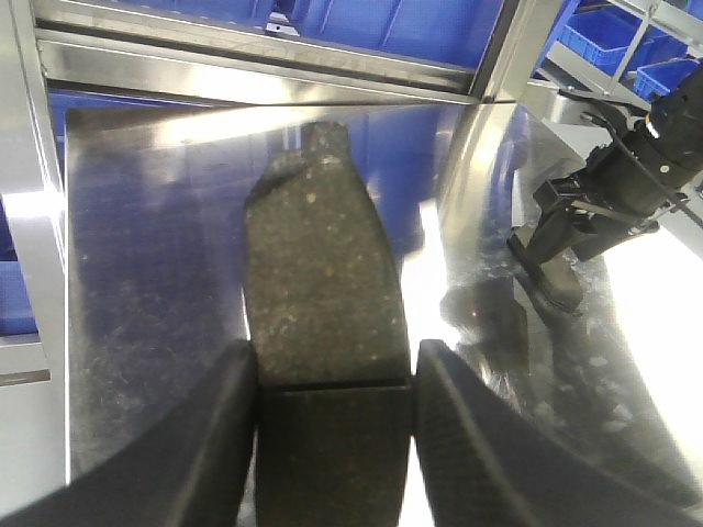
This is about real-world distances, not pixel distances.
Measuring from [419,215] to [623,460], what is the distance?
0.27 metres

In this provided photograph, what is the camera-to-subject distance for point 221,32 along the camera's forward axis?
61.7cm

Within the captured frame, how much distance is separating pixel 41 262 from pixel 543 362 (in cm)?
57.8

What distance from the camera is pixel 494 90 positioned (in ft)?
2.55

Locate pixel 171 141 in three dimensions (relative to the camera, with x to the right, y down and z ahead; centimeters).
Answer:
(-17.0, -10.1, 55.5)

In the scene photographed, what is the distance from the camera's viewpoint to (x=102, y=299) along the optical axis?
388 mm

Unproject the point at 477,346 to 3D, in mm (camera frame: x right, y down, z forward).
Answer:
(110, 84, 426)

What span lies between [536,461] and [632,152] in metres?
0.42

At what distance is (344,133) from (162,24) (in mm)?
554

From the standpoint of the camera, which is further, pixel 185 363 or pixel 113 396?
pixel 185 363

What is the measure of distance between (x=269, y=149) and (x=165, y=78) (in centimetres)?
14.1

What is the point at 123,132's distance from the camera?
55.2 cm

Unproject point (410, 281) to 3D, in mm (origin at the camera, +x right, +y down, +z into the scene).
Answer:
(62, 36, 466)

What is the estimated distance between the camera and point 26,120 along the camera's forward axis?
0.55 metres

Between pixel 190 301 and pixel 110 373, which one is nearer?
pixel 110 373

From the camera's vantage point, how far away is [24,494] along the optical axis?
3.486 ft

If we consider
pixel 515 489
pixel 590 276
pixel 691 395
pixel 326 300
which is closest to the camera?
pixel 515 489

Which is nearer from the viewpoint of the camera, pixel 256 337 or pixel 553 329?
pixel 256 337

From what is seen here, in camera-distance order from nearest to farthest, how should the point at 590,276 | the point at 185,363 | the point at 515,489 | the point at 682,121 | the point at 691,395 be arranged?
the point at 515,489 < the point at 185,363 < the point at 682,121 < the point at 691,395 < the point at 590,276

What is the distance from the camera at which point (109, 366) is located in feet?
1.14

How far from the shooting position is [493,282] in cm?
48.7

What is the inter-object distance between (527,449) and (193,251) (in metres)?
0.39

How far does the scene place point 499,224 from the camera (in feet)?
1.84
